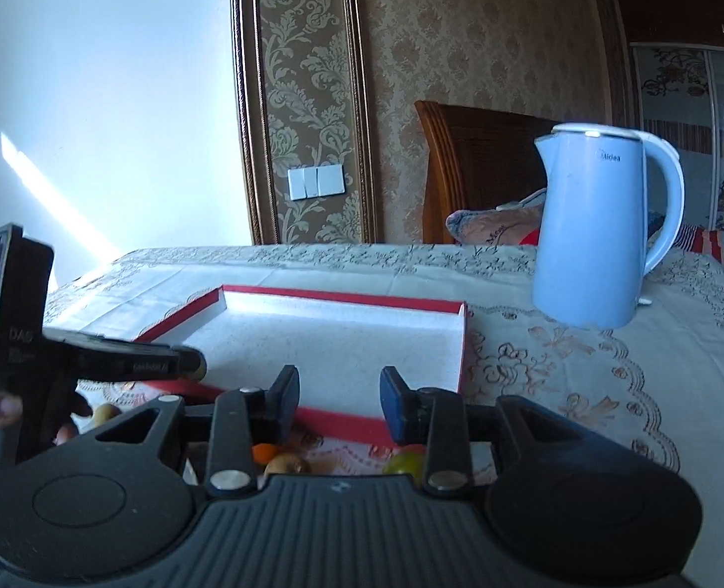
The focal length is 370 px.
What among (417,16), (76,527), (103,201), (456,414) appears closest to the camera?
(76,527)

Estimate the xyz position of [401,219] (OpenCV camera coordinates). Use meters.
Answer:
(0.145, -0.269, 1.323)

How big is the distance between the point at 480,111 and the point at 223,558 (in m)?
1.583

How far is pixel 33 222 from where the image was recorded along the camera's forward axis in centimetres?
73.1

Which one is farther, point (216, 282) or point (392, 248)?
point (392, 248)

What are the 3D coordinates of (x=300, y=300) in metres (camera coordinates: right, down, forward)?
(-0.074, 0.008, 0.445)

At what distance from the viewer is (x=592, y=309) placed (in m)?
0.376

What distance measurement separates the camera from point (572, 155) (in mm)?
349

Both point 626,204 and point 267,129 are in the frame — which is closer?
point 626,204

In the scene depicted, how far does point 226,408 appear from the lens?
82mm

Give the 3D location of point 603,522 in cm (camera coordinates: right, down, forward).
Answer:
(3.9, 3.6, 4.1)

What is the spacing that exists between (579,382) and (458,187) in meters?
1.055

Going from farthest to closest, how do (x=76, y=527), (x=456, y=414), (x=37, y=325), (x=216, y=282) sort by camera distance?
(x=216, y=282) > (x=37, y=325) > (x=456, y=414) > (x=76, y=527)

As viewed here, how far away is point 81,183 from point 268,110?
0.576 metres

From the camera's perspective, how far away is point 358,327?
415mm

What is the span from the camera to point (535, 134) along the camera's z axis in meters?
1.497

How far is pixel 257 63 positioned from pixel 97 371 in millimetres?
980

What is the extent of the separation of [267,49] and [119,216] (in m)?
0.634

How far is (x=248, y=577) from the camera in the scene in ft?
0.117

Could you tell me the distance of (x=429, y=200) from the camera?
1.290m

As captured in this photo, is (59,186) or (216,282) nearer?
(216,282)

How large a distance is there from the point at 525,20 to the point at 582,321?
72.17 inches

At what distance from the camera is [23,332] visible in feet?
0.427
